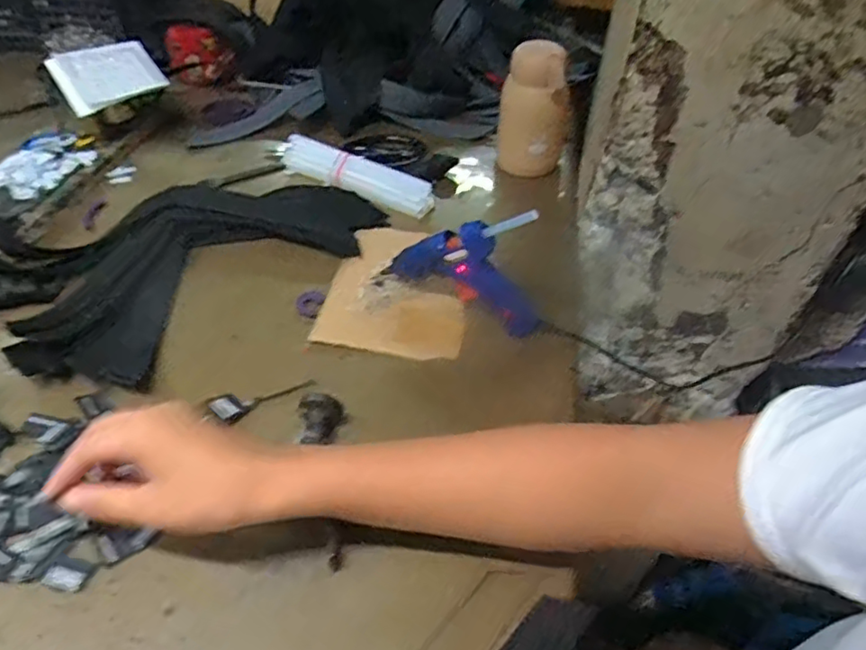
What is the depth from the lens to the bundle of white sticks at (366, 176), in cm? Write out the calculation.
Edge pixels: (280, 147), (434, 204)
Actual size across the view ≈ 18.4 cm
Size in pixels = √((434 - 280)² + (204 - 147)²) = 164 px
Focal length ≈ 620 px
Distance from the camera = focal length × actual size / size in pixels = 620 × 18.4 / 164 = 69.6 cm
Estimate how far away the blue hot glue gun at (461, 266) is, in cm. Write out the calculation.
Edge pixels: (381, 273), (537, 213)
Actual size across the view ≈ 14.2 cm
Size in pixels = √((537 - 381)² + (273 - 213)²) = 167 px
Distance from the camera = focal length × actual size / size in pixels = 620 × 14.2 / 167 = 52.7 cm
